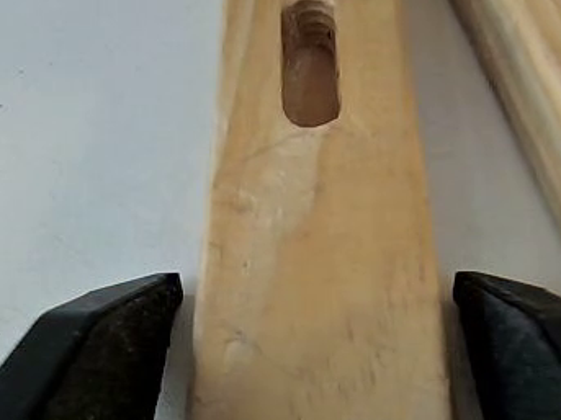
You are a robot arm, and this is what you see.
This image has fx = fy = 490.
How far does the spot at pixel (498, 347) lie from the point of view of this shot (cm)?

7.8 cm

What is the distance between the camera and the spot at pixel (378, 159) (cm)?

9.1 cm

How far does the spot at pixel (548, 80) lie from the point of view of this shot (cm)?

10.3 cm

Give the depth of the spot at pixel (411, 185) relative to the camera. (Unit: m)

0.089 m

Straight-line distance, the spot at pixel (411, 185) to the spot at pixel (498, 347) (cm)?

3.1 cm

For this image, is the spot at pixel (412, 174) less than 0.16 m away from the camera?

yes

